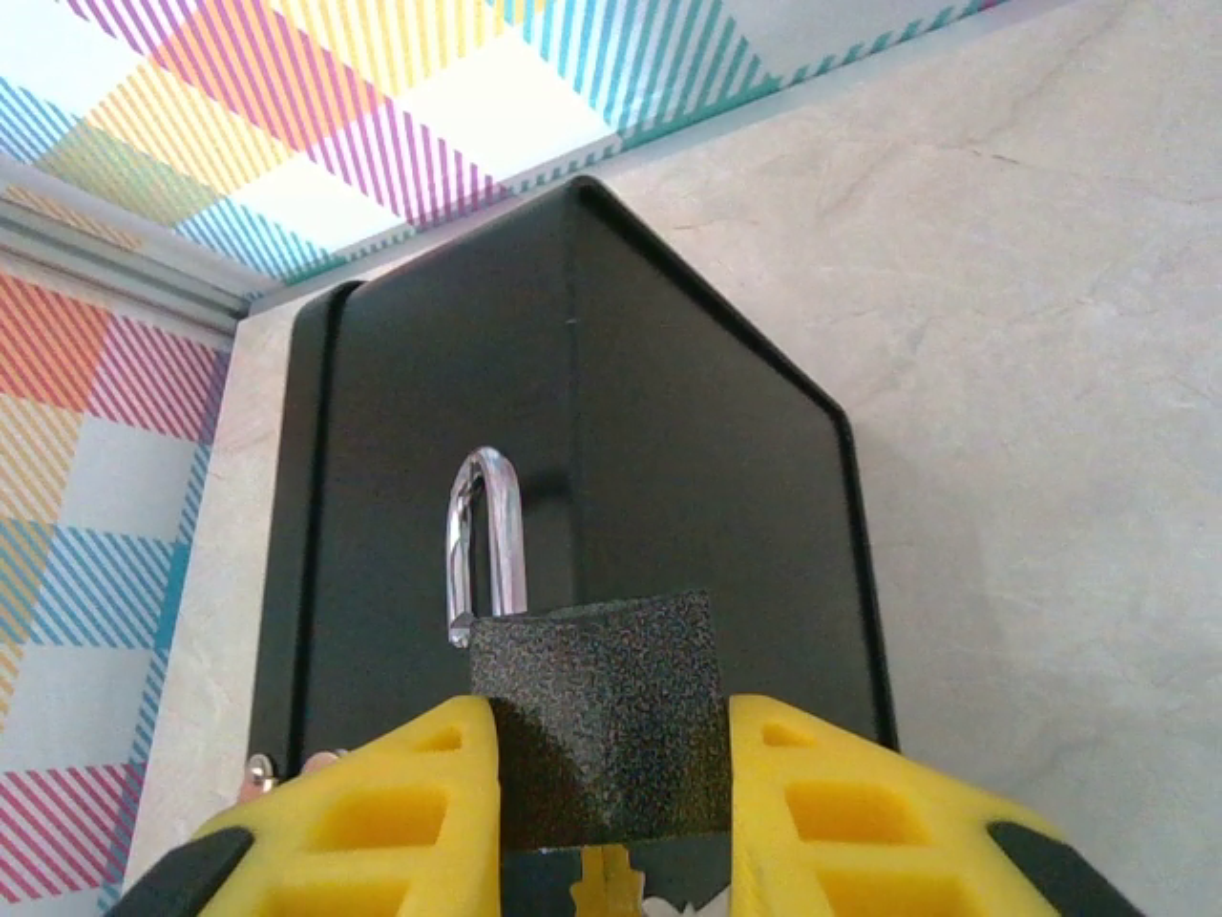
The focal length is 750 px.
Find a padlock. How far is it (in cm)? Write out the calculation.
Pixel: (596, 717)
Opposite edges: (470, 662), (709, 620)
Size in the image = √((709 - 470)² + (662 - 620)²) = 243 px
Physical size ≈ 3.0 cm
Distance = focal length × physical size / size in the image = 750 × 3.0 / 243 = 9.3 cm
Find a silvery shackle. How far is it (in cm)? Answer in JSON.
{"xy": [476, 537], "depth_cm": 12.8}
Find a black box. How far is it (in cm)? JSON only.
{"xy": [573, 400], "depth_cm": 12.8}
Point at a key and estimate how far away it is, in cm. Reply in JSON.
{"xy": [608, 883], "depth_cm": 8.5}
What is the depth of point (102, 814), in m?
0.566
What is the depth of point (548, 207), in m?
0.143
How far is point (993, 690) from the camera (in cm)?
23.1
